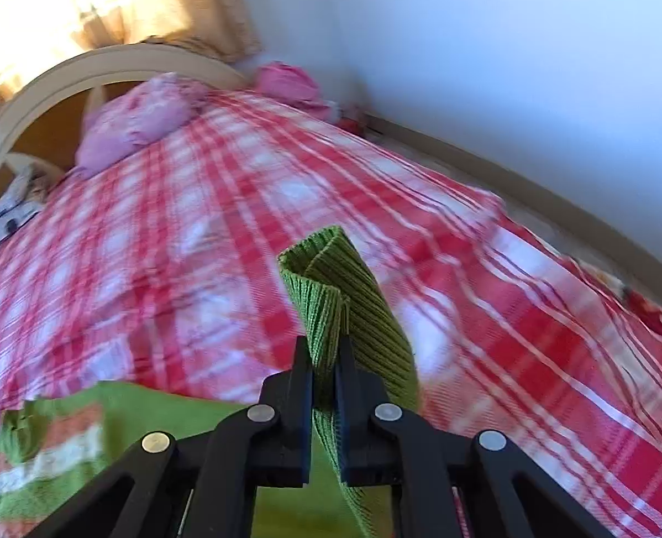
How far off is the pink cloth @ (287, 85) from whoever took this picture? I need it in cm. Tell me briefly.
The camera sees the pink cloth @ (287, 85) at a depth of 131.0 cm.
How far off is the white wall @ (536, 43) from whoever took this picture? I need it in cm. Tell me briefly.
The camera sees the white wall @ (536, 43) at a depth of 70.4 cm.
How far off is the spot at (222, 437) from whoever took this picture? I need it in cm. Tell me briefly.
The camera sees the spot at (222, 437) at a depth of 6.3 cm.
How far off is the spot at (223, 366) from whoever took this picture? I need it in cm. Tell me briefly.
The camera sees the spot at (223, 366) at a depth of 32.0 cm.
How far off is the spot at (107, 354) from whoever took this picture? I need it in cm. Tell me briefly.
The camera sees the spot at (107, 354) at a depth of 35.9 cm.
